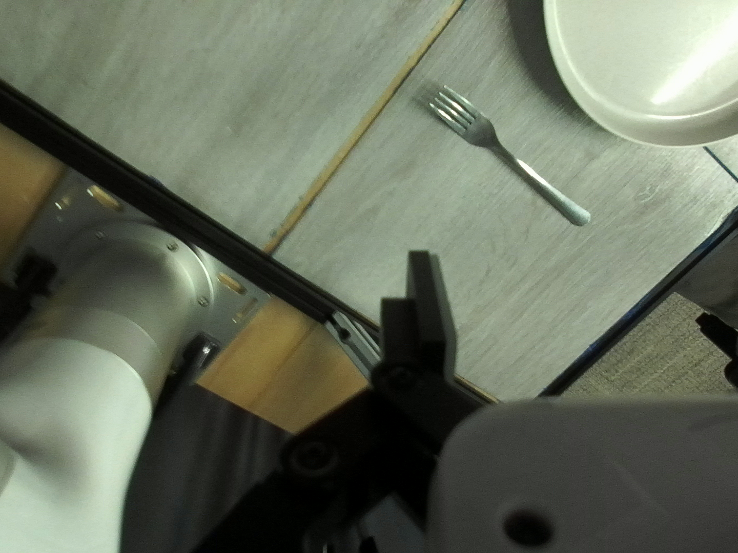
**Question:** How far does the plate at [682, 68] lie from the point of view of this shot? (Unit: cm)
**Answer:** Approx. 42.5 cm.

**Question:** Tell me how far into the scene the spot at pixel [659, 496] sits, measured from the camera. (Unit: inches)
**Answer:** Approx. 2.6 in.

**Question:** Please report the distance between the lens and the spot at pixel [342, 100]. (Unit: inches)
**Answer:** Approx. 16.5 in.

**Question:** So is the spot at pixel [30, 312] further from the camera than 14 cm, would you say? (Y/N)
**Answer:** Y.

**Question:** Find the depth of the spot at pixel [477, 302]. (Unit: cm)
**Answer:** Approx. 50.9 cm.

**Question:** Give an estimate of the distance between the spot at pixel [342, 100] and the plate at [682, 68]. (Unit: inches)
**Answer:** Approx. 10.4 in.

